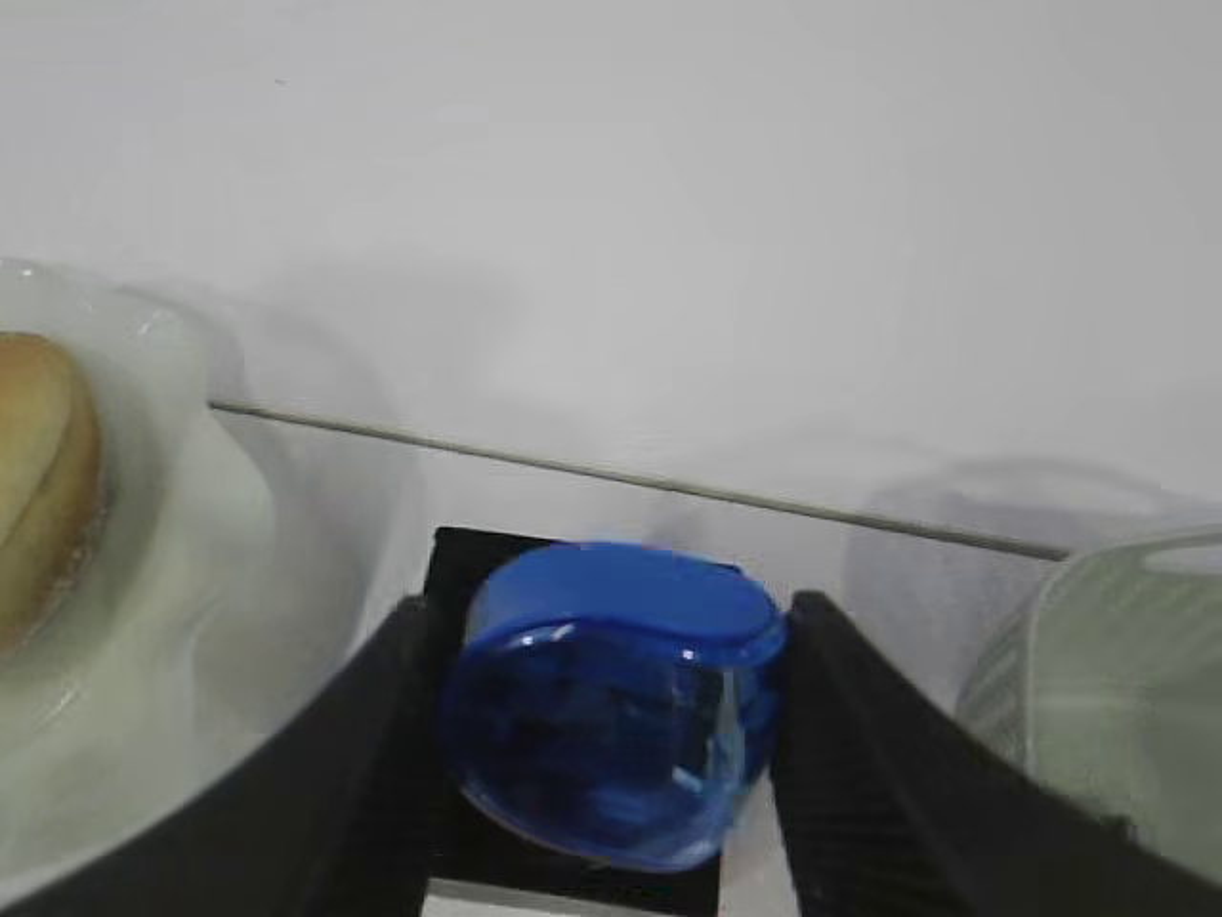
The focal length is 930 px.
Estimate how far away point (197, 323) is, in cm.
37.5
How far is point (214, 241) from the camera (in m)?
0.39
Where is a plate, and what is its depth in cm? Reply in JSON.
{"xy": [191, 575], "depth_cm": 31.0}
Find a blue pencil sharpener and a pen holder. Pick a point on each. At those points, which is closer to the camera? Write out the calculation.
Blue pencil sharpener: pixel (613, 698), depth ≈ 10.6 cm
Pen holder: pixel (453, 562), depth ≈ 21.6 cm
Compare the depths: 10.6 < 21.6
Closer: blue pencil sharpener
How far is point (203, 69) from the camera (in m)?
0.44
